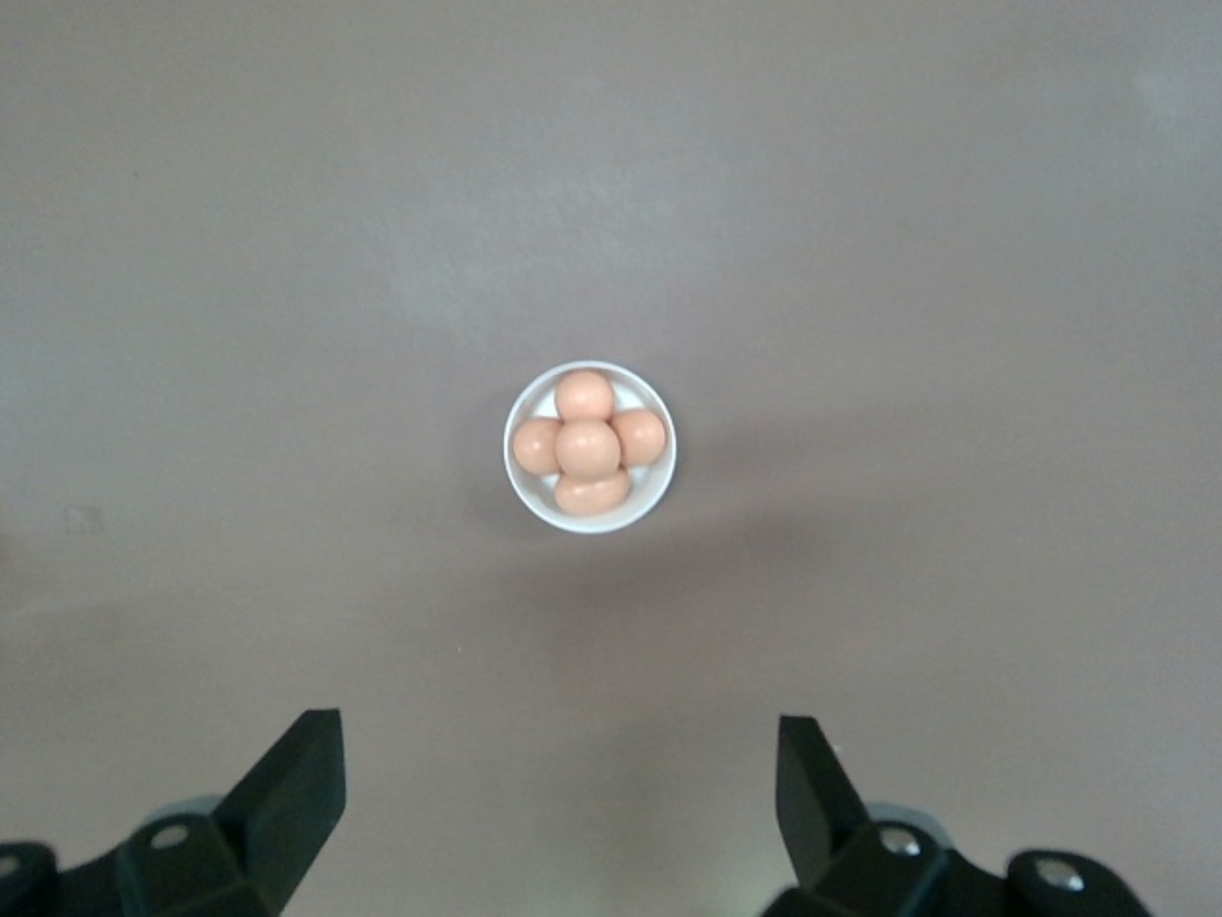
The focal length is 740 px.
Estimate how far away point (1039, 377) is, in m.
0.552
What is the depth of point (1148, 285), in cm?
54.1
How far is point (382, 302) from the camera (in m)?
0.539
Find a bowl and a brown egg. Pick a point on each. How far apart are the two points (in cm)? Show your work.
Bowl: at (634, 392), depth ≈ 52.2 cm
Brown egg: at (583, 497), depth ≈ 51.7 cm
Gap across the image ≈ 8.2 cm
Depth gap = 52.2 - 51.7 = 0.5 cm
Straight-line distance = √(gap across the image² + depth gap²) = √(8.2² + 0.5²) = 8.2 cm
